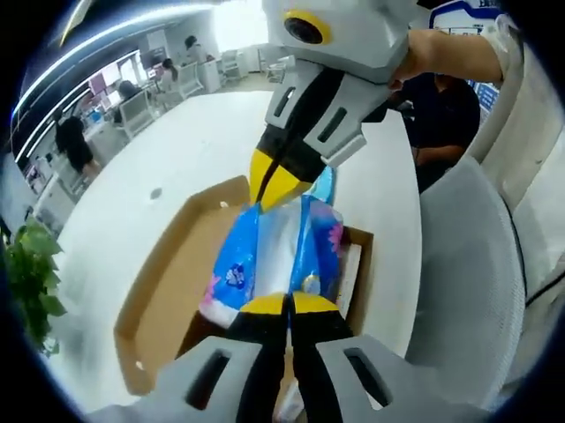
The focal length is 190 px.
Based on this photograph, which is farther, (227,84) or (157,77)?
(227,84)

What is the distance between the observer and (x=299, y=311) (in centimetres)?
7.9

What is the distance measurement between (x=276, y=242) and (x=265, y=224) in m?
0.017

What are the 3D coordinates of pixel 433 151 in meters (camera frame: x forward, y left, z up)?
(0.619, -0.639, 0.263)

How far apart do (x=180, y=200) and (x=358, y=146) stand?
0.390 metres

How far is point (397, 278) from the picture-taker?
0.248 m

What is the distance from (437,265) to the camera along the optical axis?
251 millimetres

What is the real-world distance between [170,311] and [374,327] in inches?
11.84

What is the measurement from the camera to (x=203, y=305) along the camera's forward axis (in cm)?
12.2

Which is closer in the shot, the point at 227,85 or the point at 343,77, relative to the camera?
the point at 343,77

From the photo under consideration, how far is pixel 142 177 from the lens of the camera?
43.9 cm

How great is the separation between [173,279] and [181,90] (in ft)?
10.009

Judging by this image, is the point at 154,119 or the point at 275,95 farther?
the point at 154,119

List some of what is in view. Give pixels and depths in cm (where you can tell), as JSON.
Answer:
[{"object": "grey mesh chair", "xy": [468, 291]}, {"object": "open cardboard shoe box", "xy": [168, 308], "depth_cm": 21.1}, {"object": "white carton", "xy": [348, 278], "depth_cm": 19.6}]

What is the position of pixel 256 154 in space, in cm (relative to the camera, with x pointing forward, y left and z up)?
(13.8, 2.6, 4.3)

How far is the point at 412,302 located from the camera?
219 mm

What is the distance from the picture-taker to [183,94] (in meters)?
2.100

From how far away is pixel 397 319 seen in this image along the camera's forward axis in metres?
0.208
